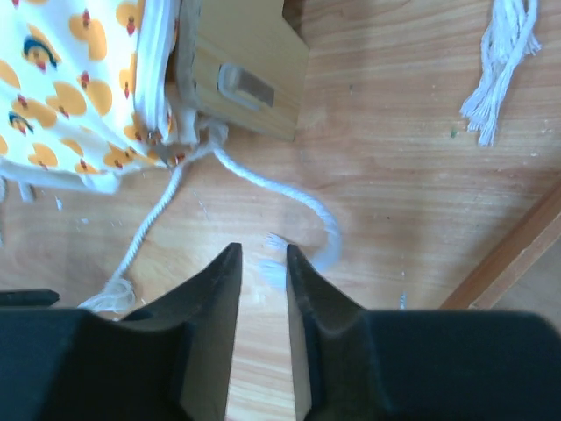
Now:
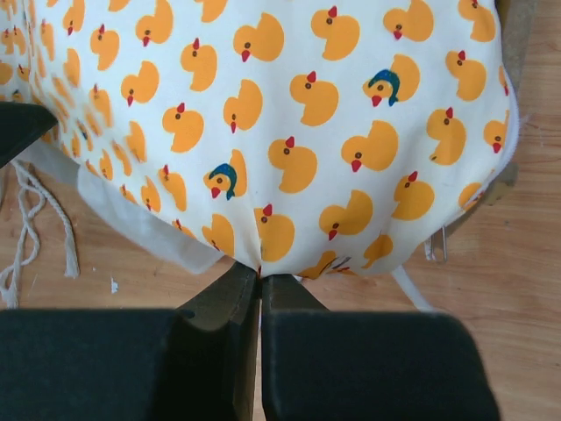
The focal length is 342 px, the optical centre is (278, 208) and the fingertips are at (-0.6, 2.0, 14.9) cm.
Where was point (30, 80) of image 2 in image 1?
out of view
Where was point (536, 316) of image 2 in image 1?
[373, 176]
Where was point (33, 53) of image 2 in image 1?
out of view
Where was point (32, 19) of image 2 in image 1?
out of view
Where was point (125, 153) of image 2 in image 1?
out of view
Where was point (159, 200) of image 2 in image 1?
out of view
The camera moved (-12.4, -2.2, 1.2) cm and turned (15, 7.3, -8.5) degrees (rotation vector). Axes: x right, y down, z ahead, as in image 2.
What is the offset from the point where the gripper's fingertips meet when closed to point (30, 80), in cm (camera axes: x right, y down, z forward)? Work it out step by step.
Match in image 1: out of view, so can't triangulate
Depth by eye ≈ 19.8 cm
Right of the camera ≈ -14.6 cm
Down from the camera ≈ -7.5 cm
From the fingertips = (right, down, depth) − fingertips = (-14.6, -7.5, 19.8) − (-0.6, 2.0, 14.9) = (-14.0, -9.5, 4.9) cm
Between the fingers? no
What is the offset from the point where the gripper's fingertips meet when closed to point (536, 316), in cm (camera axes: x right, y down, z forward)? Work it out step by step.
Match in image 1: (373, 176)
Lens distortion: small
Corrected for the turn = (373, 176) rotated by (-15, -7.3, 8.5) degrees = (325, 277)
Shift in x = 325 − 536 = -211 px
Pixels from centre = 325 − 278 = 47 px
Depth = (focal length × move right − pixels from centre × move ahead) ÷ shift = (342 × (-12.4) − 47 × 1.2) ÷ (-211) = (-4240.8 − 56.4) ÷ (-211) = -4297.2 ÷ (-211) = 20.4 cm
Right of the camera ≈ 15.6 cm
Down from the camera ≈ 6.5 cm
From the fingertips = (right, down, depth) − fingertips = (15.6, 6.5, 20.4) − (-0.6, 2.0, 14.9) = (16.2, 4.5, 5.5) cm
Between the fingers? no
